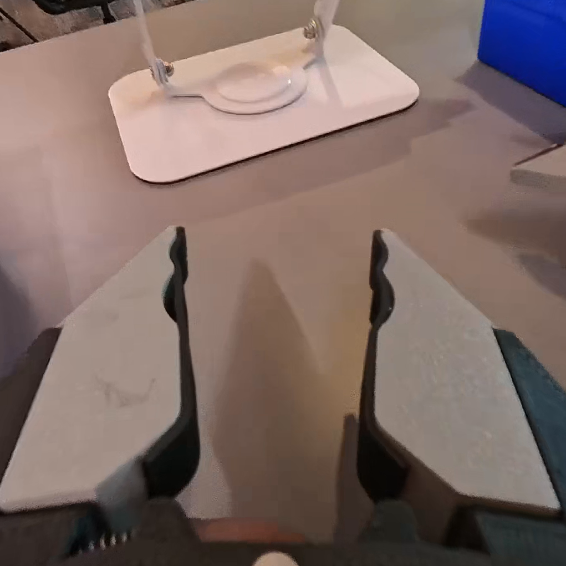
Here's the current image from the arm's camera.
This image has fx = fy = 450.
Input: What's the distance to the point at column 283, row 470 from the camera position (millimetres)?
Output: Maybe 181 mm.
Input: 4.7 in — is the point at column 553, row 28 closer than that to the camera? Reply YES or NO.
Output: NO
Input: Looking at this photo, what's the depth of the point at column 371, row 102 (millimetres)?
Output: About 334 mm.
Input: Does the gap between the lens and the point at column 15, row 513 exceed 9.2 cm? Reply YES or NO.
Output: NO
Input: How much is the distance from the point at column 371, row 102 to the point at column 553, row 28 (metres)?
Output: About 0.124 m, straight-line.
